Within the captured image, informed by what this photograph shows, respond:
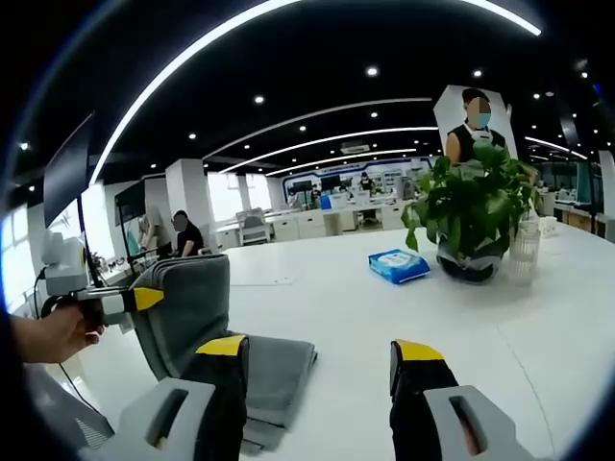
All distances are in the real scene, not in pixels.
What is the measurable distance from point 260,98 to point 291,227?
7.210ft

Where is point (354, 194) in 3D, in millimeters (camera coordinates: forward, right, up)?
(3156, 609, 819)

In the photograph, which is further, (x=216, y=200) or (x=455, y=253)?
(x=216, y=200)

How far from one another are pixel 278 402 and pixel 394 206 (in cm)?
265.7

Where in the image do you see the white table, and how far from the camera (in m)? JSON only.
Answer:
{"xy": [480, 317], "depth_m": 0.248}

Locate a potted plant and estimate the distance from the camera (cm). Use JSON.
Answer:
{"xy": [476, 216], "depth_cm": 29.8}

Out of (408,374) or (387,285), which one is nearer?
(408,374)

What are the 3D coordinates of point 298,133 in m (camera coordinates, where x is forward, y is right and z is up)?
(4.262, -0.423, 2.658)

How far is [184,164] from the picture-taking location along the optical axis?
3.440 m

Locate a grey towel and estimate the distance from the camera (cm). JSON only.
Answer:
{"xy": [279, 370], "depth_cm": 23.9}

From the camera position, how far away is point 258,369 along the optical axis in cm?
24.0

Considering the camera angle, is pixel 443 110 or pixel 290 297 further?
pixel 443 110

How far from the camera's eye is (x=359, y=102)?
310.4cm

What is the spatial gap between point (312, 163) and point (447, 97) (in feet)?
12.002

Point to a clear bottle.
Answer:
(524, 250)

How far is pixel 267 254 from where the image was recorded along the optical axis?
0.951 m

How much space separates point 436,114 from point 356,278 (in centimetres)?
382.4

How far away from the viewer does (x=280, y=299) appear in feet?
1.601

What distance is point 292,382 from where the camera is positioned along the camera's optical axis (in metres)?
0.219

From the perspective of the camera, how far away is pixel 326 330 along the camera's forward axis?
1.105 feet

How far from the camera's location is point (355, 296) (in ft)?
1.439

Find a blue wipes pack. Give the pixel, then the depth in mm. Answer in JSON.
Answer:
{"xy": [399, 264], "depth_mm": 478}
